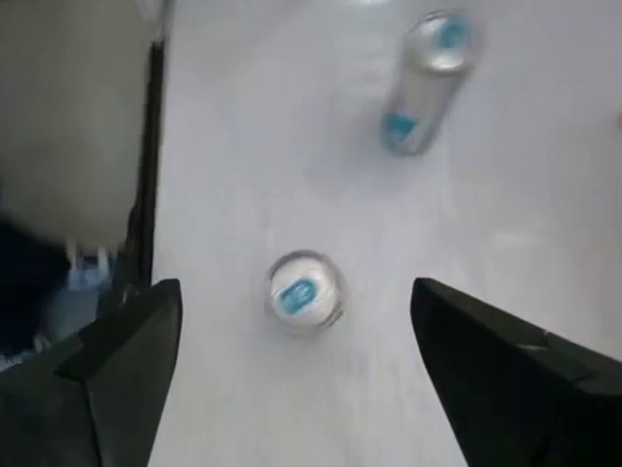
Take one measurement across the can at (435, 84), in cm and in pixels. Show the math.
True size ≈ 4.6 cm
Opposite edges: (401, 66), (454, 95)
Size in pixels = √((454 − 401)² + (95 − 66)²) = 60 px
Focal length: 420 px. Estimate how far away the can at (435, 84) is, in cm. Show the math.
Depth = focal length × true size / size in pixels = 420 × 4.6 / 60 = 32.2 cm
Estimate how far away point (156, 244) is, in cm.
43.4
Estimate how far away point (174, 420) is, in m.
0.387
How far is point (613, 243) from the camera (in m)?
0.377
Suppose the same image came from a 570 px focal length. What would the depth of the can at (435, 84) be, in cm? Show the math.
Depth = focal length × true size / size in pixels = 570 × 4.6 / 60 = 43.7 cm
